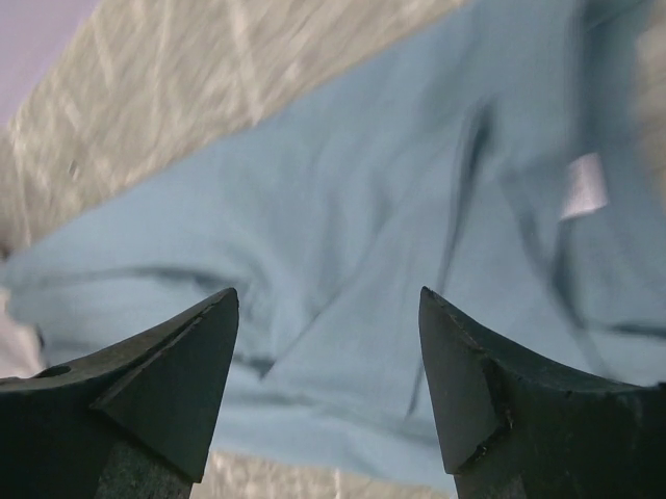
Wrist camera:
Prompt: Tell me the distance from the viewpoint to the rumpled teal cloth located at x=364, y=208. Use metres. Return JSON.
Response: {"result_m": 0.250}

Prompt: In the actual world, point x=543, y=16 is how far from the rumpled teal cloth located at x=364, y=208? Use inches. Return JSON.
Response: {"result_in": 5.1}

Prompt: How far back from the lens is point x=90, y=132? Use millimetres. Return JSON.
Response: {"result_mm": 368}

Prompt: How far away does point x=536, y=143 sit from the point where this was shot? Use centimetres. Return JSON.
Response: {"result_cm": 19.5}

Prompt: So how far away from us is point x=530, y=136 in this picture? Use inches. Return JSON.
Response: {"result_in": 7.7}

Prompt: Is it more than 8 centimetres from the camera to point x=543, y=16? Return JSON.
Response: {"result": true}

